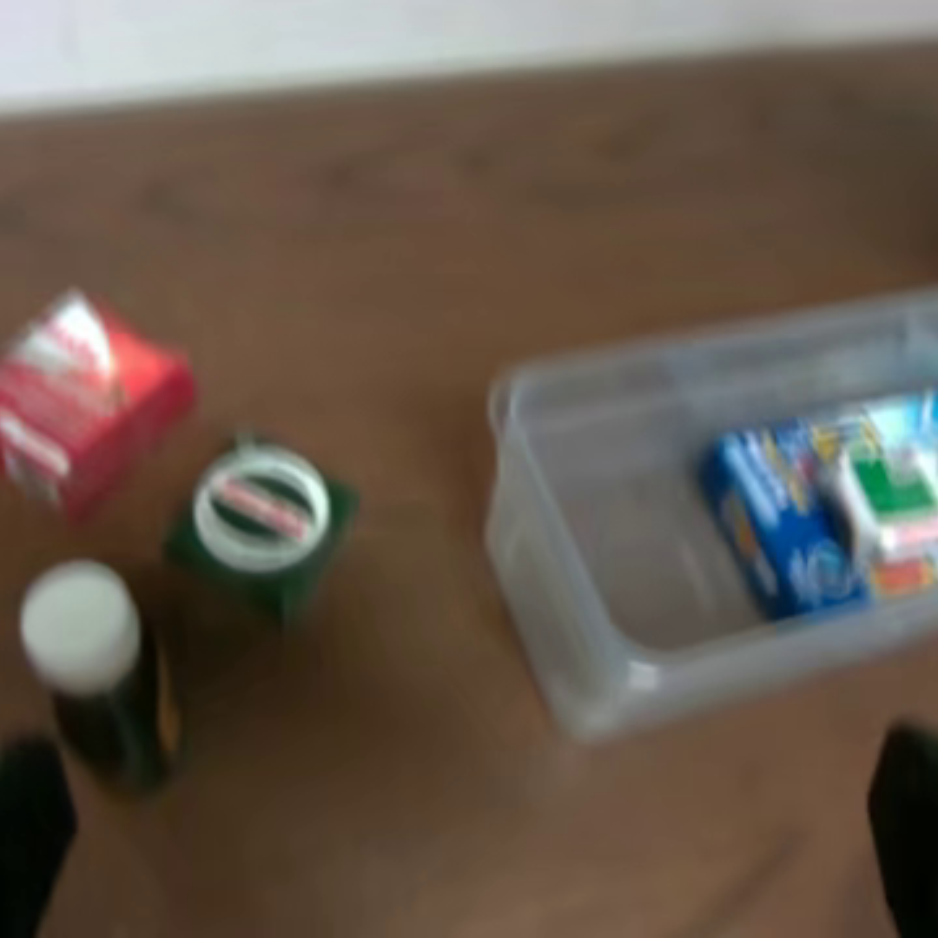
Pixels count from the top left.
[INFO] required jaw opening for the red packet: 3.4 in
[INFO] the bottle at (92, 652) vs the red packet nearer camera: the bottle
